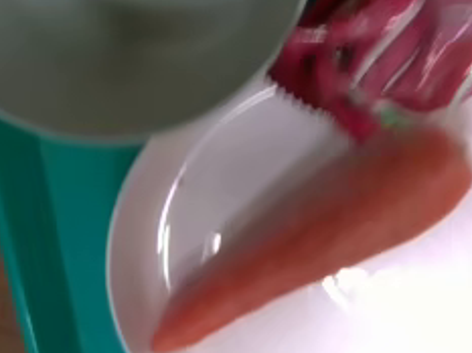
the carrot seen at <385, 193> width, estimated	3.1 centimeters
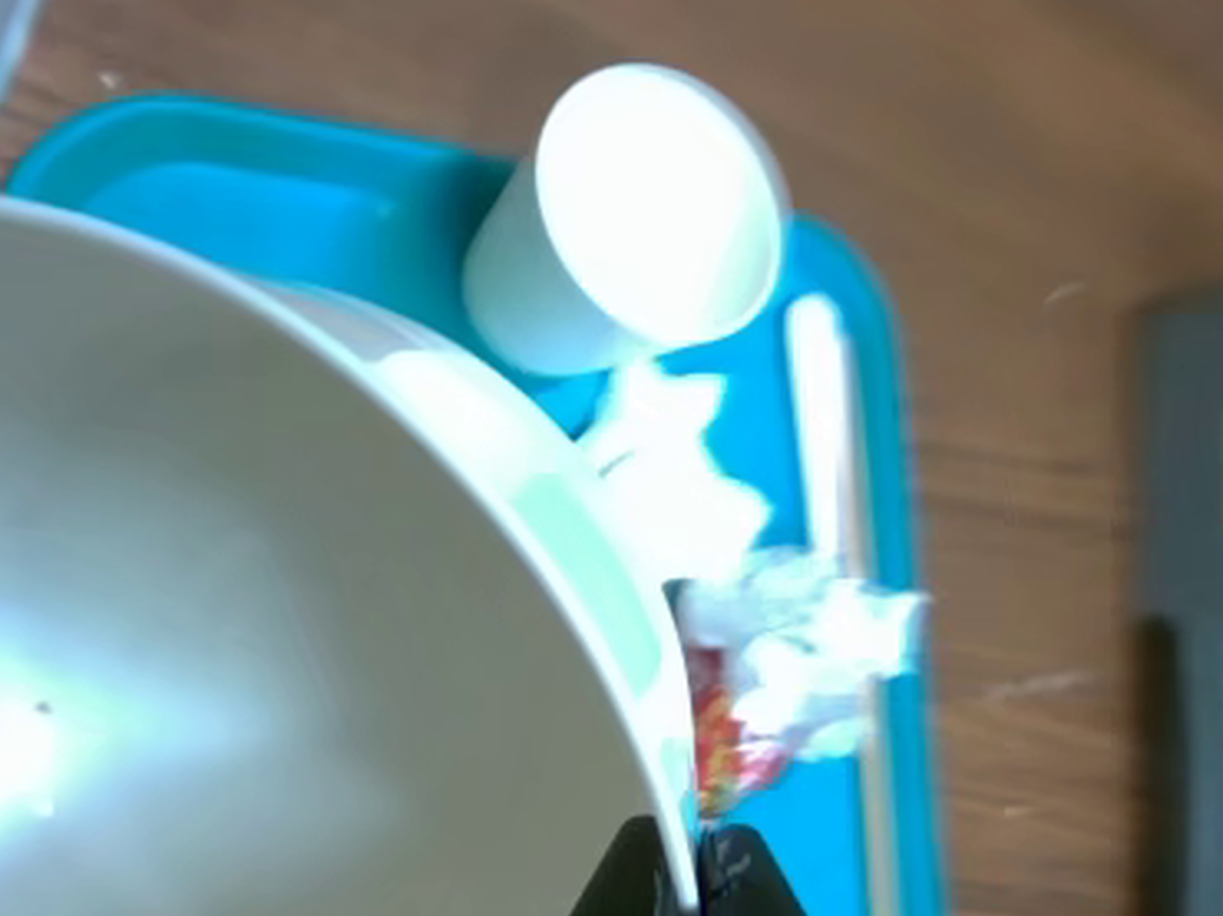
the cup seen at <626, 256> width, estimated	7.4 centimeters
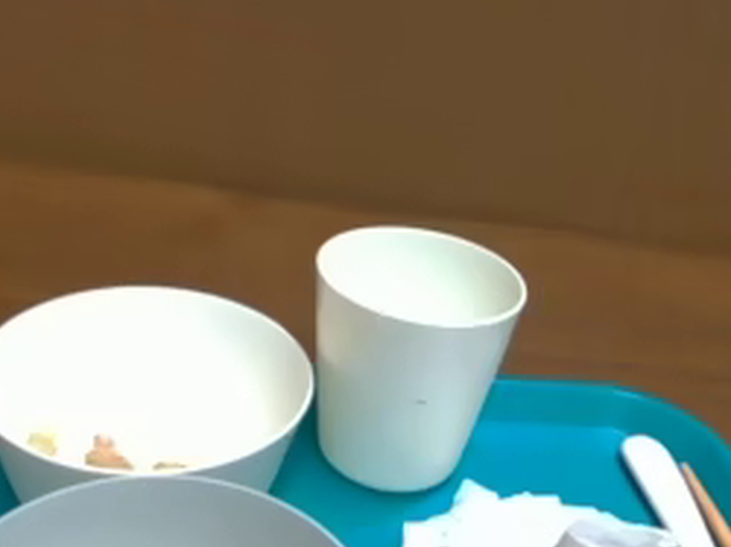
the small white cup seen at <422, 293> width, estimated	6.7 centimeters
